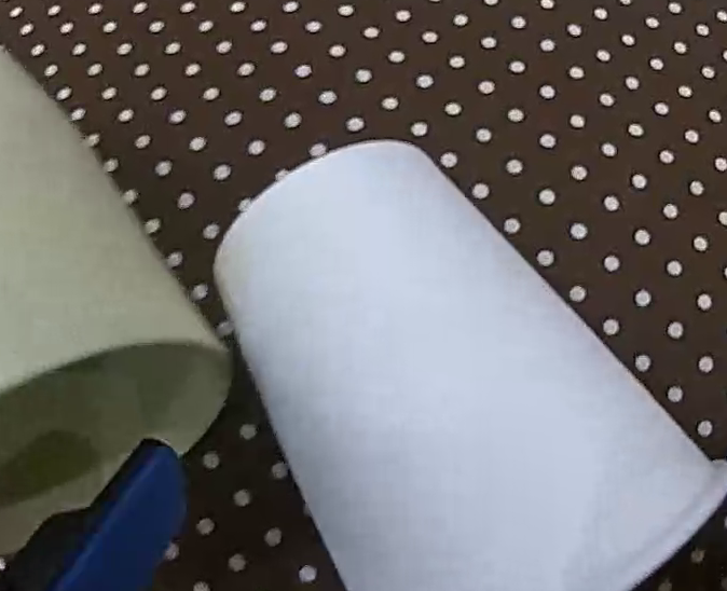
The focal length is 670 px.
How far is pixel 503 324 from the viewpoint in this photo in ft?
0.34

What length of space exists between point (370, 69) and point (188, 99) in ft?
0.18

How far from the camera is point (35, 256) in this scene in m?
0.10

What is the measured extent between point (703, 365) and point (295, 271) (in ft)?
0.35

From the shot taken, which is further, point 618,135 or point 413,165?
point 618,135

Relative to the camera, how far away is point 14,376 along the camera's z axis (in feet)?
0.28

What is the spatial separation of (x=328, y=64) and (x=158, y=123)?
52mm

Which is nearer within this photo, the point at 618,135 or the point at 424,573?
the point at 424,573

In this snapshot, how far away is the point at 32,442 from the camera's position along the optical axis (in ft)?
0.44

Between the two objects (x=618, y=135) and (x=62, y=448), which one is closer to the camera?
(x=62, y=448)

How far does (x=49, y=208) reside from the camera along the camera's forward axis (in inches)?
4.21

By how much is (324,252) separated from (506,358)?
0.120ft

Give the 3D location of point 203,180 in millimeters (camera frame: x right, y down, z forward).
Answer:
(-44, -30, 175)

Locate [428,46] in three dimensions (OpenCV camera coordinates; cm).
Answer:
(1.8, -7.1, 18.1)

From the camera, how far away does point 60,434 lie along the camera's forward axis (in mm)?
140

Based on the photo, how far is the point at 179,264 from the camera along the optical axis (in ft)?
0.56

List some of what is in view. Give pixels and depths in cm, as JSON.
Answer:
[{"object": "white paper cup", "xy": [458, 439], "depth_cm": 9.4}, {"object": "pale green cup", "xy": [0, 288], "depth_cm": 9.1}]

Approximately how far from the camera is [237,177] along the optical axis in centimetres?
17.5
